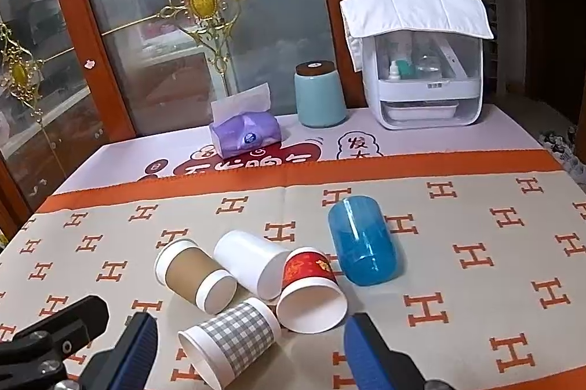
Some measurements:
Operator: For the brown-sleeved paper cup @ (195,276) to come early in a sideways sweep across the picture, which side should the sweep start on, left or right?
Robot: Left.
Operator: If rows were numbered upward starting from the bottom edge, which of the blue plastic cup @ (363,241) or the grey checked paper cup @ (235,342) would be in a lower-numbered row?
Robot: The grey checked paper cup.
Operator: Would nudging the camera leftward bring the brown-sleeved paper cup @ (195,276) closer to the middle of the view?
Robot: Yes.
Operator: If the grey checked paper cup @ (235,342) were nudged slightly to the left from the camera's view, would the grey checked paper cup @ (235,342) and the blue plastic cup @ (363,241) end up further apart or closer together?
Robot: Further apart.
